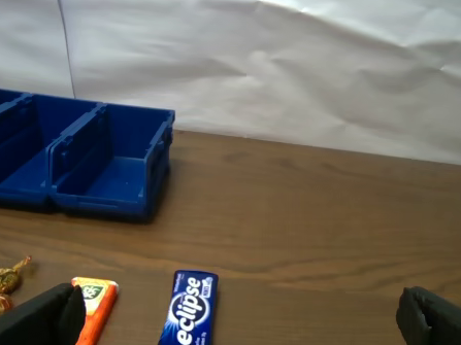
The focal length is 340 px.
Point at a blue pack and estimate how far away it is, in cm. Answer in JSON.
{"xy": [186, 340], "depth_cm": 24.2}
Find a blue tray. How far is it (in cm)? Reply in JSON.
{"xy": [36, 148], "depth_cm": 47.3}
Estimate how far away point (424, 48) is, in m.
0.538
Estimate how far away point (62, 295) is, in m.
0.083
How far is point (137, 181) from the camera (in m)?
0.449
